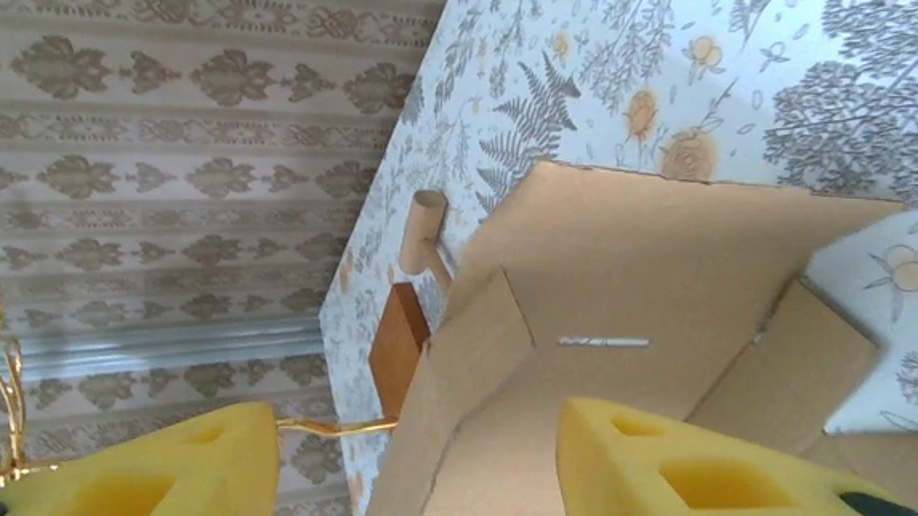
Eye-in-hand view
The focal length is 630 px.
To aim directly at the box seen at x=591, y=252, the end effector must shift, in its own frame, down.
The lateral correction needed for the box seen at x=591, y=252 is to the right.
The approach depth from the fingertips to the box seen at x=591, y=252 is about 9.3 centimetres.
